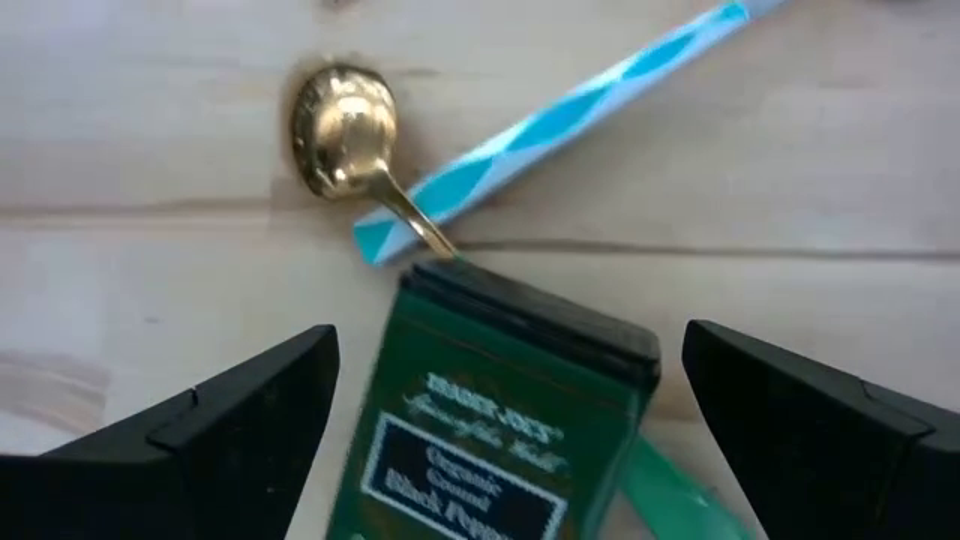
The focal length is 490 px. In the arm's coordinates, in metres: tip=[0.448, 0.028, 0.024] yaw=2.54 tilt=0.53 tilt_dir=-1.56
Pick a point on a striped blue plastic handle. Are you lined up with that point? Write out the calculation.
Striped blue plastic handle: at (584, 98)
Spot straight below the gripper: (524, 351)
Error right in the picture ≈ 0.012 m
Error up in the picture ≈ 0.064 m
Picture right, in the arm's axes = (cos(yaw), sin(yaw)) = (cos(2.54), sin(2.54)) = (-0.824, 0.566)
Picture up, in the arm's axes = (-sin(yaw), cos(yaw)) = (-0.566, -0.824)
Move = error right · picture right + error up · picture up = 0.012 · (-0.824, 0.566) + 0.064 · (-0.566, -0.824) = (-0.046, -0.046) m
Goal = tip + move = (0.448, 0.028) + (-0.046, -0.046) = (0.402, -0.018) m
Length of the move = √((-0.046)² + (-0.046)²) = 0.065 m
Lined up (within 0.02 m)? 0.065 ≥ 0.02, so no
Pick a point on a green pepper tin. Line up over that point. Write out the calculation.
Green pepper tin: at (488, 417)
Spot straight below the gripper: (524, 351)
Error right in the picture ≈ -0.005 m
Error up in the picture ≈ -0.013 m
Picture right, in the arm's axes = (cos(yaw), sin(yaw)) = (cos(2.54), sin(2.54)) = (-0.824, 0.566)
Picture up, in the arm's axes = (-sin(yaw), cos(yaw)) = (-0.566, -0.824)
Move = error right · picture right + error up · picture up = -0.005 · (-0.824, 0.566) + (-0.013) · (-0.566, -0.824) = (0.011, 0.008) m
Goal = tip + move = (0.448, 0.028) + (0.011, 0.008) = (0.459, 0.036) m
Length of the move = √(0.011² + 0.008²) = 0.014 m
Already lined up (within 0.02 m)? 0.014 < 0.02, so yes
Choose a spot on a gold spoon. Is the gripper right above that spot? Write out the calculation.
Gold spoon: at (348, 128)
Spot straight below the gripper: (524, 351)
Error right in the picture ≈ -0.061 m
Error up in the picture ≈ 0.065 m
Picture right, in the arm's axes = (cos(yaw), sin(yaw)) = (cos(2.54), sin(2.54)) = (-0.824, 0.566)
Picture up, in the arm's axes = (-sin(yaw), cos(yaw)) = (-0.566, -0.824)
Move = error right · picture right + error up · picture up = -0.061 · (-0.824, 0.566) + 0.065 · (-0.566, -0.824) = (0.013, -0.088) m
Goal = tip + move = (0.448, 0.028) + (0.013, -0.088) = (0.461, -0.060) m
Length of the move = √(0.013² + (-0.088)²) = 0.089 m
Lined up (within 0.02 m)? 0.089 ≥ 0.02, so no
